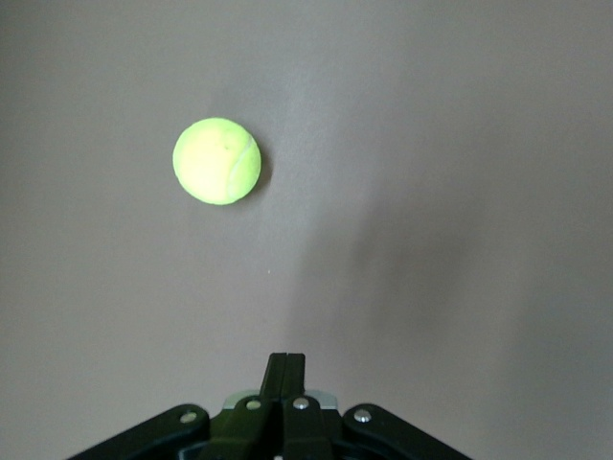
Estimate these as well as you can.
The real-world width of the tennis ball is close to 2.6 inches.
